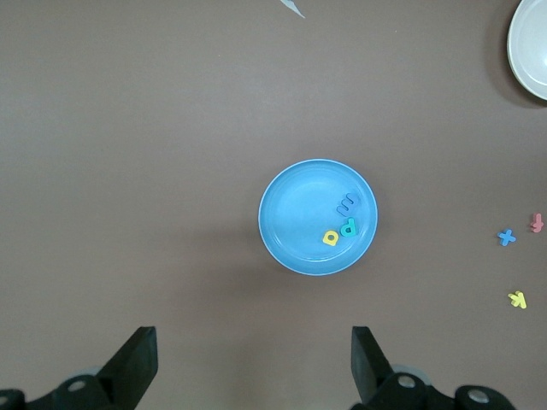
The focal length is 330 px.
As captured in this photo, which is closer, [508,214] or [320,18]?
[320,18]

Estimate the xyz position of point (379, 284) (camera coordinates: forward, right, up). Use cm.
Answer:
(59.2, 18.4, -13.6)

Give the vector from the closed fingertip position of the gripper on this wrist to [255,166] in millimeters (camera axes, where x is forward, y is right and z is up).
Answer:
(395, -25, 134)

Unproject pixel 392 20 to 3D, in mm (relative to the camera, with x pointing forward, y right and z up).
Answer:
(520, 185, 298)

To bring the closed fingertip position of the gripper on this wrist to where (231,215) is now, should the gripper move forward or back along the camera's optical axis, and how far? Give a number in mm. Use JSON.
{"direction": "forward", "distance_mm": 409}

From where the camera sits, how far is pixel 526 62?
526 mm

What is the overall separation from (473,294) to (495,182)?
204 mm

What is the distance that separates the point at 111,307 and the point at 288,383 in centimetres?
35.9

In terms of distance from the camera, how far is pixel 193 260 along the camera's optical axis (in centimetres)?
58.6

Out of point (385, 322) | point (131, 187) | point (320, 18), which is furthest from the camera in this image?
point (385, 322)

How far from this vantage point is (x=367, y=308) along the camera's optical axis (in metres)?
0.60

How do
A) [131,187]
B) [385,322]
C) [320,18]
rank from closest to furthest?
[320,18]
[131,187]
[385,322]

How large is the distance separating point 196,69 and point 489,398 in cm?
55.6

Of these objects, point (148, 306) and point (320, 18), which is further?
point (148, 306)

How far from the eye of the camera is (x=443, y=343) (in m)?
0.61

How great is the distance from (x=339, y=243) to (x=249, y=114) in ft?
0.88

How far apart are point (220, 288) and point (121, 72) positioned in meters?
0.40

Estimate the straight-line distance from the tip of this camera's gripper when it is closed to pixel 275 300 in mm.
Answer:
446

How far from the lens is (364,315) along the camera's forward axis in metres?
0.60

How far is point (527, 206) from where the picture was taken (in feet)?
1.86

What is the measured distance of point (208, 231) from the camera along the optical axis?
578 mm

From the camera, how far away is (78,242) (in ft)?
1.91

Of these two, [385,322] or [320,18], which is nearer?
[320,18]

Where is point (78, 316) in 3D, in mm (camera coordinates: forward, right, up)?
(605, -365, -198)

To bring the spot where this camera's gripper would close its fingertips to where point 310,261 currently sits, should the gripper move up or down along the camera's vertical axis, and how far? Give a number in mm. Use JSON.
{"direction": "down", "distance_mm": 30}

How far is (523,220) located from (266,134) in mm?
472

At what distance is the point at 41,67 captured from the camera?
21.00 inches
